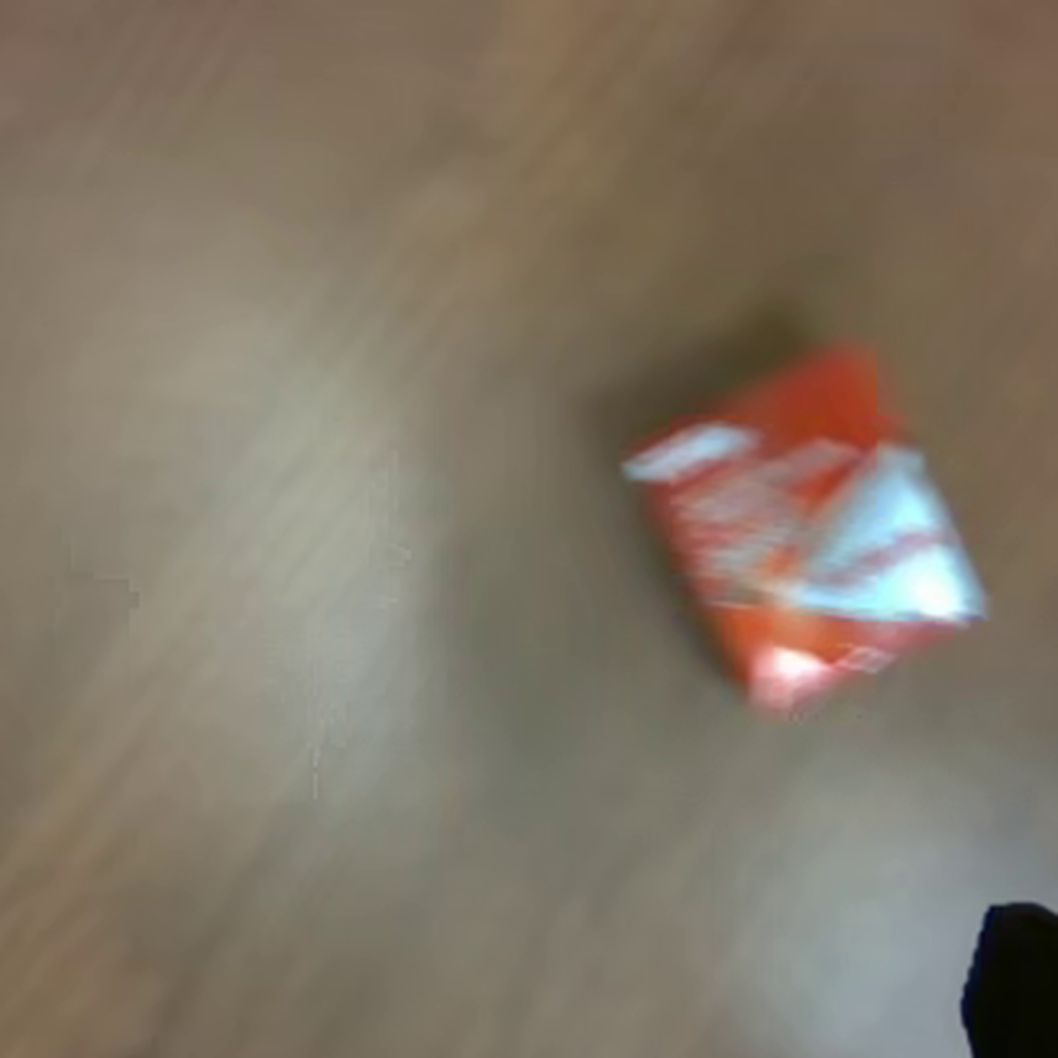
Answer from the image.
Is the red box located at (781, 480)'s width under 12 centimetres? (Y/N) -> Y
